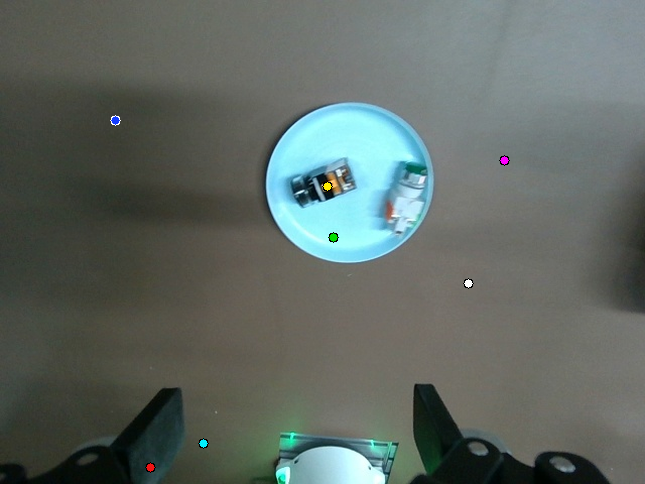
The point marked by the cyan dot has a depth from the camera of 65.5 cm.
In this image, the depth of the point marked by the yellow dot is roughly 41.9 cm.
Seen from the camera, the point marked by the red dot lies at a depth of 12.1 cm.
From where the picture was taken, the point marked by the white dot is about 50.8 cm away.
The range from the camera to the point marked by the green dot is 48.1 cm.
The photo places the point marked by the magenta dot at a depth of 43.8 cm.
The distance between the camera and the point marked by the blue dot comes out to 42.6 cm.
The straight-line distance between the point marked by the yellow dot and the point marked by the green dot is 8.2 cm.
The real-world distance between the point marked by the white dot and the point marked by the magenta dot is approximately 16.1 cm.
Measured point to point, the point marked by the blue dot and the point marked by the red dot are 40.9 cm apart.
